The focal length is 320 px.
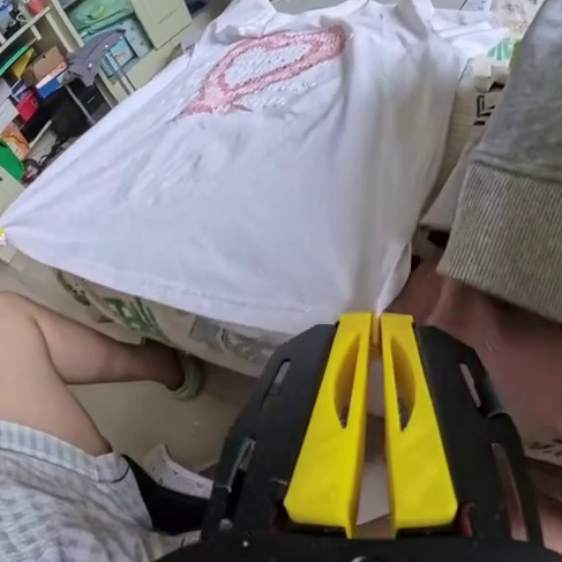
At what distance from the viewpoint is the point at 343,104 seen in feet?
1.76

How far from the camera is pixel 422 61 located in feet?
1.85

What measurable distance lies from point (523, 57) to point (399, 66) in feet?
1.49

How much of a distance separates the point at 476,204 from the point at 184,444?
43.24 inches

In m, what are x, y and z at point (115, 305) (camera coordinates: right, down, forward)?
(-0.289, 0.034, 0.544)

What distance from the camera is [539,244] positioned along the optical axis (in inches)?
5.48

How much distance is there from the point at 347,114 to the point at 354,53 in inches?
10.23

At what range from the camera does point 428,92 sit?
0.51m

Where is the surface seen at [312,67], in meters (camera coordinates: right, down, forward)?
(0.037, -0.429, 0.590)

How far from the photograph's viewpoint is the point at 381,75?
0.57m

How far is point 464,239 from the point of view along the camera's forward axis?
183 millimetres

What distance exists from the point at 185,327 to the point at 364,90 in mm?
512

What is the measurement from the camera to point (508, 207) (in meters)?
0.16

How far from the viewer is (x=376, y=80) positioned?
563 mm

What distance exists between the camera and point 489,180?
0.584 feet

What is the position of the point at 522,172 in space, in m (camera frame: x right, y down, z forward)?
(0.142, -0.073, 0.158)

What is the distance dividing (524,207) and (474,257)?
4.4 centimetres
